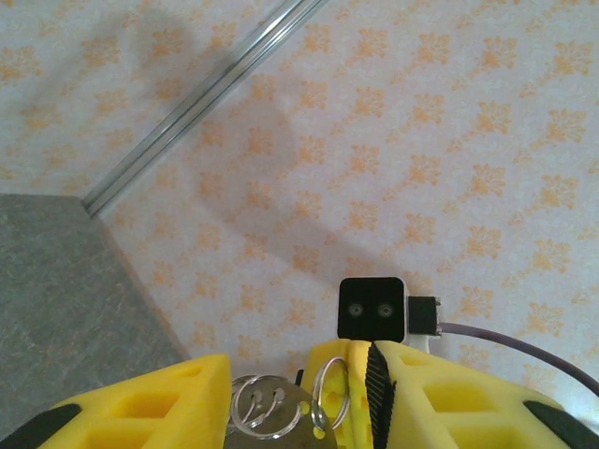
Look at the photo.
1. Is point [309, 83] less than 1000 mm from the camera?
Yes.
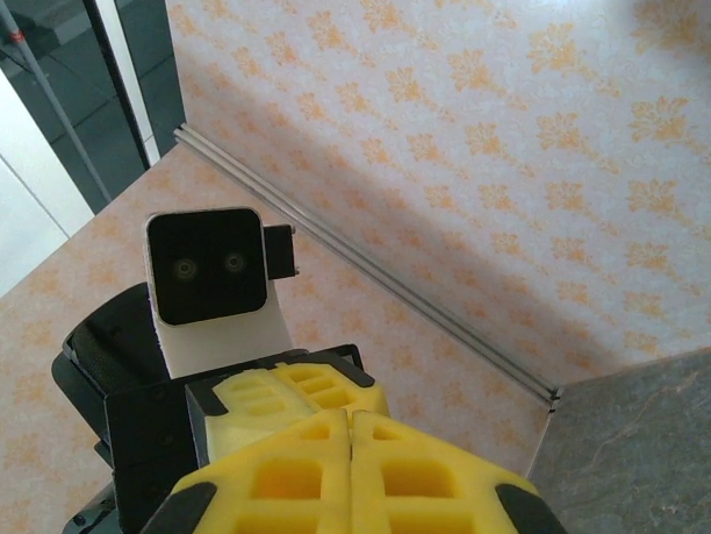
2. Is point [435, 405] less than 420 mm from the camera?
No.
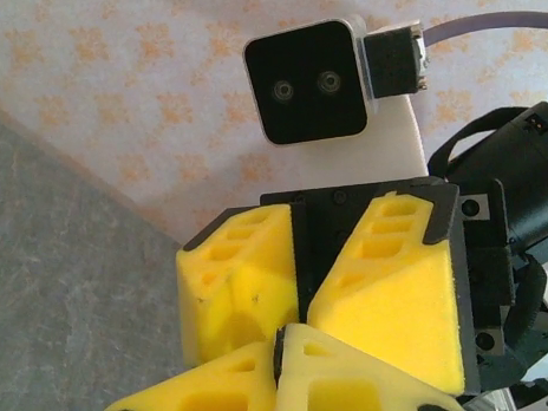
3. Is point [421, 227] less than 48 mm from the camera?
No.
